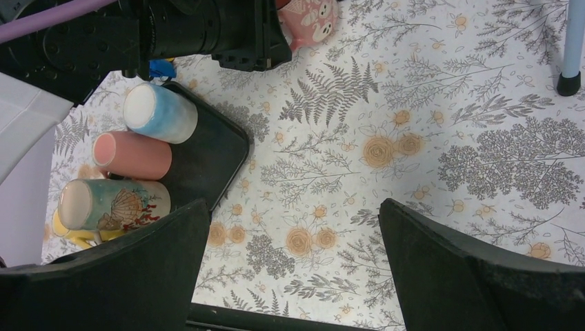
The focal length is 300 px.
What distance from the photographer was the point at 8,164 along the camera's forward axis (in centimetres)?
20.5

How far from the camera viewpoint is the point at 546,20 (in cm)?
35.7

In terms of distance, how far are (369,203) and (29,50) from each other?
0.368 metres

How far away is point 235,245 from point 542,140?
43.5 cm

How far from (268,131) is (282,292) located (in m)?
0.247

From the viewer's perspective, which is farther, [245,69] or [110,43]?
[245,69]

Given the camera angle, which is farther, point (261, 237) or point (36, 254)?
point (36, 254)

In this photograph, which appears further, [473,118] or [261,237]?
[261,237]

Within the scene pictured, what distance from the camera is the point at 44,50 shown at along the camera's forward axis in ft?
0.585

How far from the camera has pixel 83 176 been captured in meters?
0.637

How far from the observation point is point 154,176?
53.1cm

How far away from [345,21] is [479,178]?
0.965 feet

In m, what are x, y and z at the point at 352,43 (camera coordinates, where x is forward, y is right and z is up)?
(0.446, 0.085, 0.189)

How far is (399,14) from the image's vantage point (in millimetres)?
424

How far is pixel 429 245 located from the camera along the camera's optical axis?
0.306 feet

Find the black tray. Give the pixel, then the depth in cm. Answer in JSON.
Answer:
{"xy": [207, 158], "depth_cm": 51.7}

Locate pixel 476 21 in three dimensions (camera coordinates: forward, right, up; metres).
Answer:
(0.385, 0.236, 0.192)

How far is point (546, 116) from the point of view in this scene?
345 millimetres
